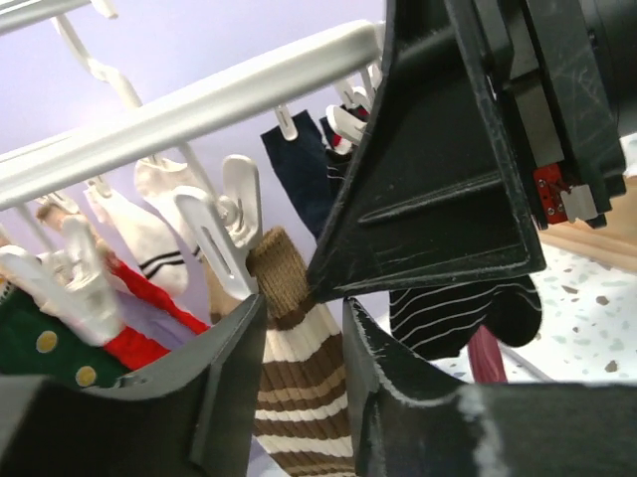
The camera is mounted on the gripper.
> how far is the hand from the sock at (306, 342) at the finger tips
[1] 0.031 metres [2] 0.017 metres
[2] 0.017 metres
